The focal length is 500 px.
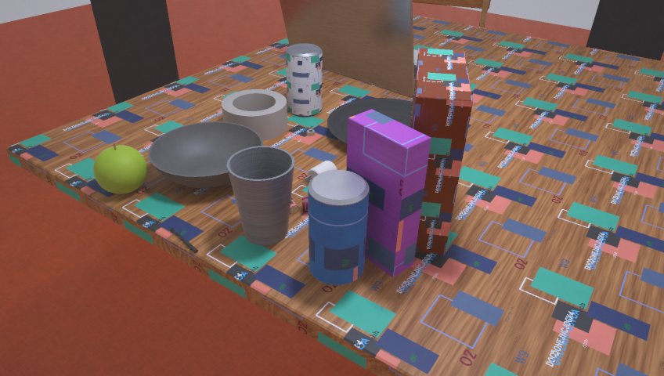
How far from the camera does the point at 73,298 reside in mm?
1722

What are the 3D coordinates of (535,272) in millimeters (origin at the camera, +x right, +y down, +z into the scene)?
(245, 102, 601)

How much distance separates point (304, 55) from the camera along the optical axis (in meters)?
0.876

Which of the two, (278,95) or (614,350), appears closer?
(614,350)

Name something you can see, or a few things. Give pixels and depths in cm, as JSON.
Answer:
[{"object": "can", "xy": [304, 79], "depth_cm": 89.8}, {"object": "box", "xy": [447, 134], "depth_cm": 53.4}]

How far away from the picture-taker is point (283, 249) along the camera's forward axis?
0.631 meters

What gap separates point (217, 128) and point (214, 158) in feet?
0.170

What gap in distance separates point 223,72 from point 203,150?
375mm

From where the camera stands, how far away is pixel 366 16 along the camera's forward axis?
969 mm

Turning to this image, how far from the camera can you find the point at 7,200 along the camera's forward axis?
2192 mm

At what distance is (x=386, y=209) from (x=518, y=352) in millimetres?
198

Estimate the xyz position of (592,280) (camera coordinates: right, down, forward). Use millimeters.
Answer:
(308, 110, 592)

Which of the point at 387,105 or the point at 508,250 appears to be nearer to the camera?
the point at 508,250

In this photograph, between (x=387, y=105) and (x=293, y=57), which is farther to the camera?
(x=387, y=105)

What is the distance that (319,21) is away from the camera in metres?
1.063

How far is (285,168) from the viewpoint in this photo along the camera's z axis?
24.81 inches

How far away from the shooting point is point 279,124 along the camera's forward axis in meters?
0.872

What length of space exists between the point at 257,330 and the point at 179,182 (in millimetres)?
1027
